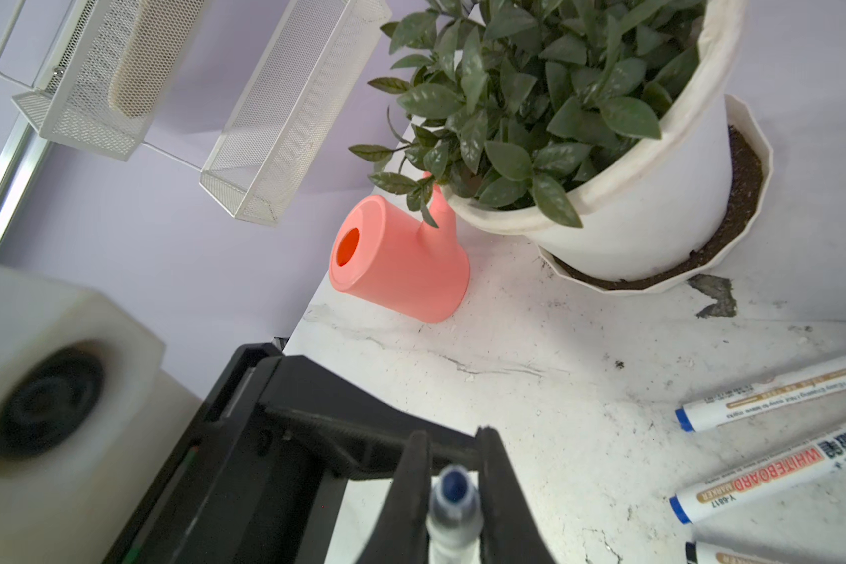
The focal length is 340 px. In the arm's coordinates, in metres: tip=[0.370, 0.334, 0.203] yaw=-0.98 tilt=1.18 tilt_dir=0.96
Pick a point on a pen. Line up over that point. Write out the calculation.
Pen: at (453, 505)
Where the gripper would land: (641, 467)
Error right in the picture ≈ 0.020 m (as if seen from straight overhead; perspective puts the point's pixel left of the landing spot)
Error up in the picture ≈ -0.011 m
Picture right, in the arm's axes = (cos(yaw), sin(yaw)) = (cos(-0.98), sin(-0.98)) = (0.557, -0.830)
Picture up, in the arm's axes = (-sin(yaw), cos(yaw)) = (0.830, 0.557)
Move = error right · picture right + error up · picture up = 0.020 · (0.557, -0.830) + (-0.011) · (0.830, 0.557) = (0.002, -0.023) m
Goal = tip + move = (0.370, 0.334) + (0.002, -0.023) = (0.372, 0.311) m
Length of the move = √(0.002² + (-0.023)²) = 0.023 m
Lined up before the move (within 0.02 m)? 0.023 ≥ 0.02, so no
